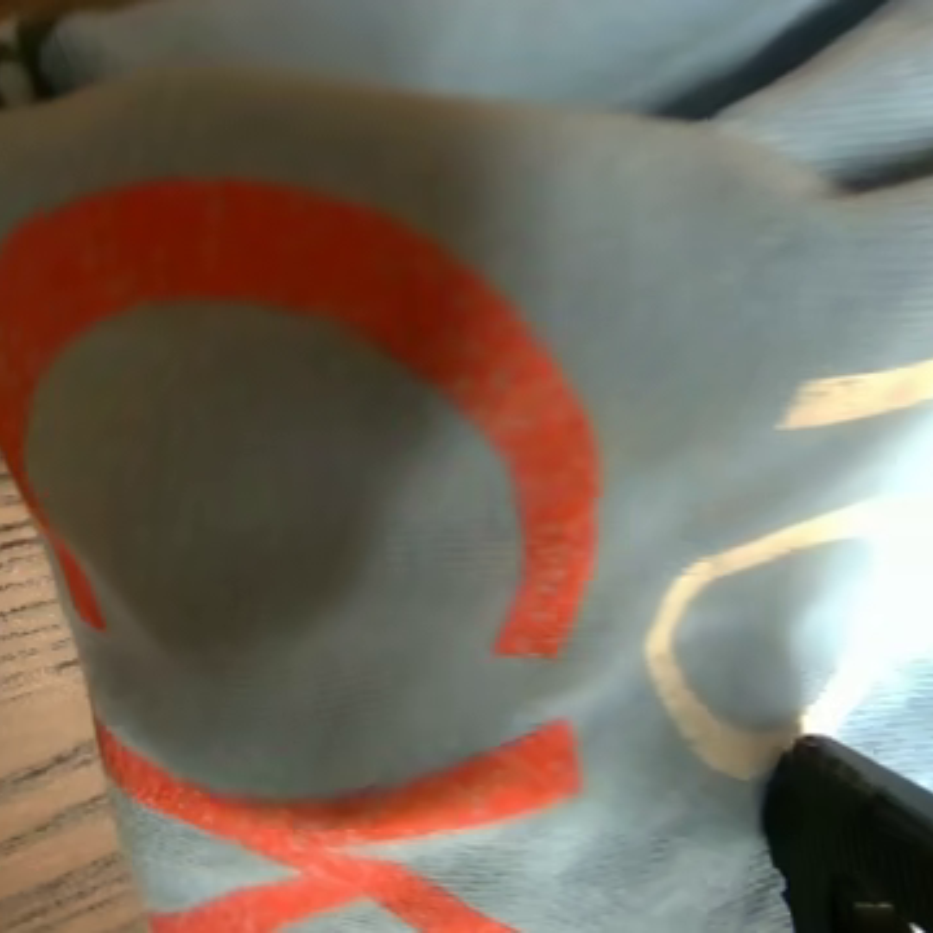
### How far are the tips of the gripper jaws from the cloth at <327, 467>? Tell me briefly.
The cloth at <327, 467> lies roughly 1.9 in from the fingertips.

